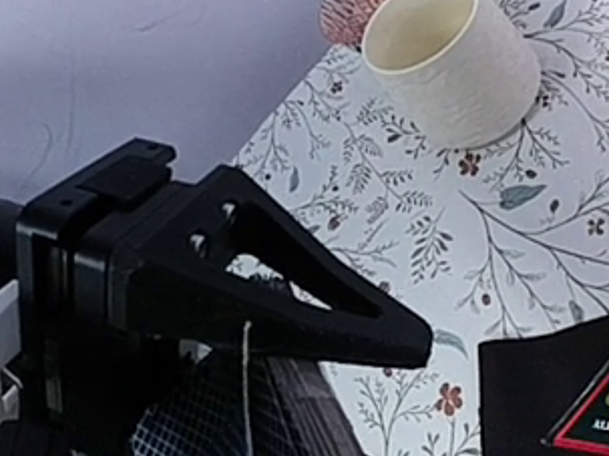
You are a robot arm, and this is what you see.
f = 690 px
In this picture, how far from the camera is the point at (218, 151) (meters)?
I'd say 0.723 meters.
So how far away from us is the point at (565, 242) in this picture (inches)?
About 15.2 inches from the camera.
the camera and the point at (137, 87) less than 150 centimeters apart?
yes
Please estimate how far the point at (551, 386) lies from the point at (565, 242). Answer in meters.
That's roughly 0.089 meters.
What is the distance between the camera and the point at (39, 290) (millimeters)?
Approximately 159 millimeters.
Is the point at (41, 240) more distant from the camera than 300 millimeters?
no
